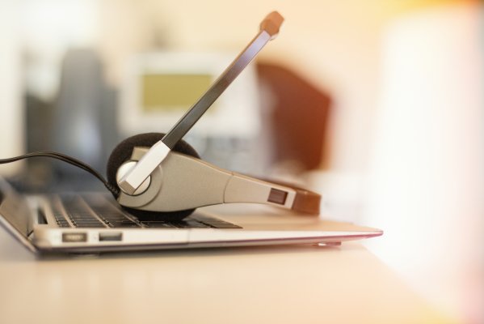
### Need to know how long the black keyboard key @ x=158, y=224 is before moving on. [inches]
0.8 inches

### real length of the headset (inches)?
7.3 inches

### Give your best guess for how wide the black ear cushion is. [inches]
2.1 inches

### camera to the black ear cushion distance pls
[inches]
16.5 inches

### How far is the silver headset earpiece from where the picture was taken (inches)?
16.4 inches

